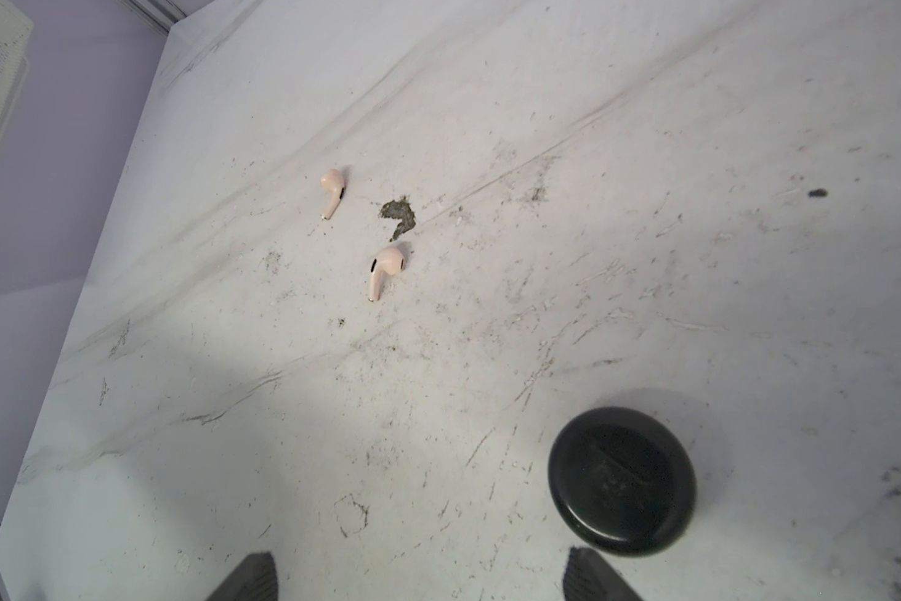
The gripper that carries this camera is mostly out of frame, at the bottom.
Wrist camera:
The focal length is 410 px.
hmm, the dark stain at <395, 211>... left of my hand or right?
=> left
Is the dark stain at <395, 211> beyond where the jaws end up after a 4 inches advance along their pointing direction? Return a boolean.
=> true
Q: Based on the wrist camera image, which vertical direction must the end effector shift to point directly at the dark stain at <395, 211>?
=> up
